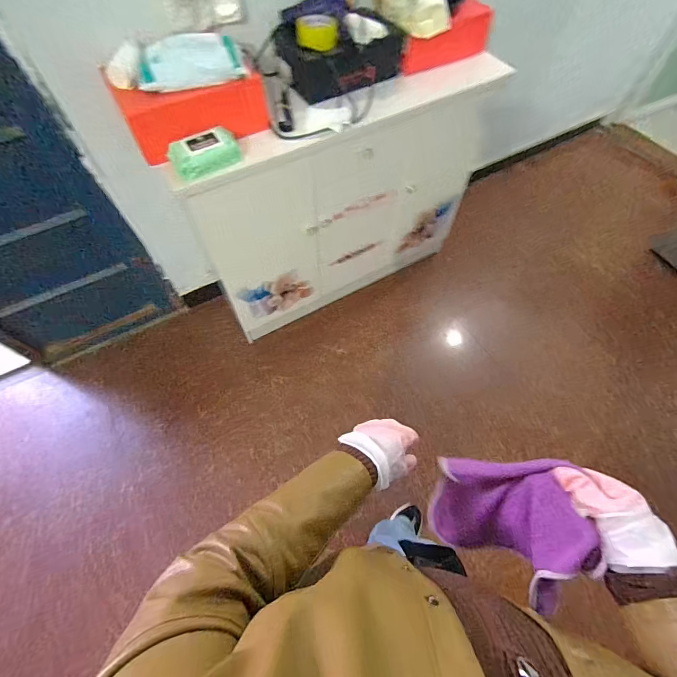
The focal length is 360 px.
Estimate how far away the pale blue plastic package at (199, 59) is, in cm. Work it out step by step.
Endpoints: (139, 71), (242, 54)
Real span ≈ 26.1 cm
Span in pixels = √((242 - 139)² + (71 - 54)²) = 104 px
Distance from the camera = focal length × real span / span in pixels = 360 × 26.1 / 104 = 90.3 cm
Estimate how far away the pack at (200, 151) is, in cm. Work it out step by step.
Endpoints: (171, 165), (237, 141)
Real span ≈ 18.0 cm
Span in pixels = √((237 - 171)² + (165 - 141)²) = 70 px
Distance from the camera = focal length × real span / span in pixels = 360 × 18.0 / 70 = 92.6 cm
